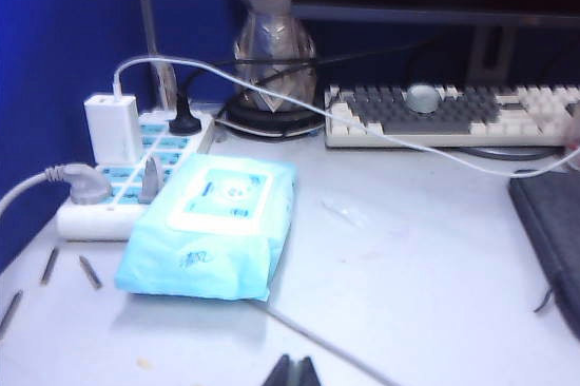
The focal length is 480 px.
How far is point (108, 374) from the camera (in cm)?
32.2
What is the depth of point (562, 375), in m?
0.334
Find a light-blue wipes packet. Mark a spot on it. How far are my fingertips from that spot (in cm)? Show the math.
Where the fingertips would meet: at (295, 363), depth ≈ 9.5 cm
Light-blue wipes packet: at (208, 223), depth ≈ 39.4 cm
Ahead = object depth - fingertip depth = 39.4 - 9.5 = 29.9 cm
Right of the fingertips ≈ -10.1 cm
Down from the fingertips ≈ 0.5 cm
Straight-line distance = √(ahead² + right² + down²) = √(29.9² + (-10.1)² + 0.5²) = 31.6 cm
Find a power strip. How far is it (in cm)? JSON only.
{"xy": [123, 175], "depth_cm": 50.0}
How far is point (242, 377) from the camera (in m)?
0.324
